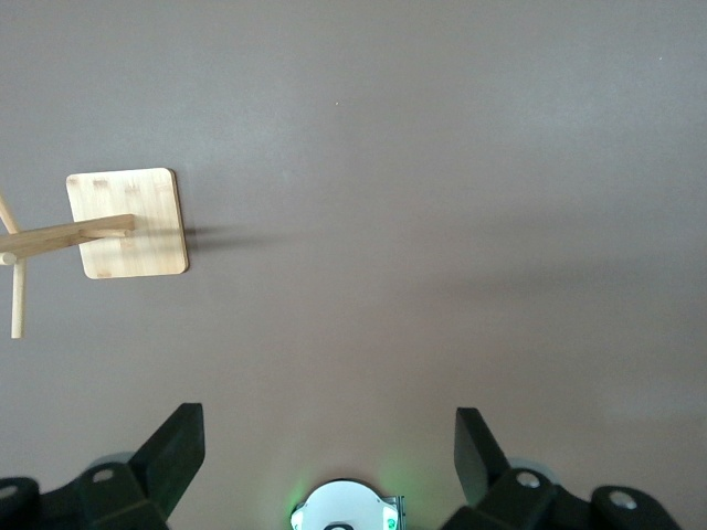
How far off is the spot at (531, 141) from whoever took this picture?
The spot at (531, 141) sits about 62.1 cm away.
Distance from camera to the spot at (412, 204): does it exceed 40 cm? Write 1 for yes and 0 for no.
1
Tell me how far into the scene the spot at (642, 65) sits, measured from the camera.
59.7 cm.
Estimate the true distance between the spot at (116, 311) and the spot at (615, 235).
It's about 79.4 cm.
